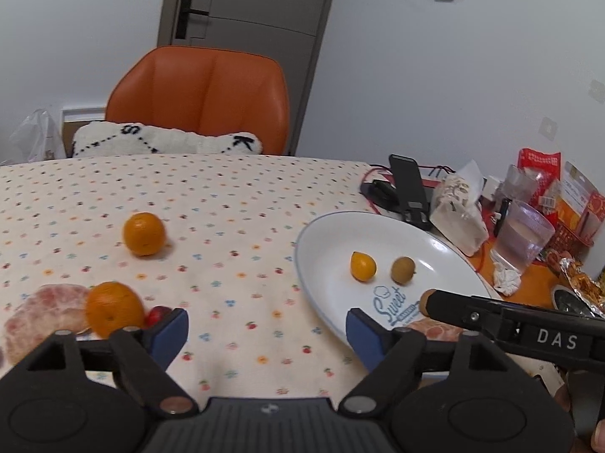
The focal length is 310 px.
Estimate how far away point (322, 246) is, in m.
0.29
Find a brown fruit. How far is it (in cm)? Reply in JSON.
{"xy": [403, 266], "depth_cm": 28.7}
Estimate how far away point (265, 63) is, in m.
0.70
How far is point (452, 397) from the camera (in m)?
0.06
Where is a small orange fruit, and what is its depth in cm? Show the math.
Location: (144, 234)
Edges: (140, 212), (147, 255)
Apparent span = √((147 - 140)² + (255 - 212)²) = 44 px
Real span ≈ 3.8 cm
Distance = focal length · real span / apparent span = 310 · 3.8 / 44 = 26.8 cm
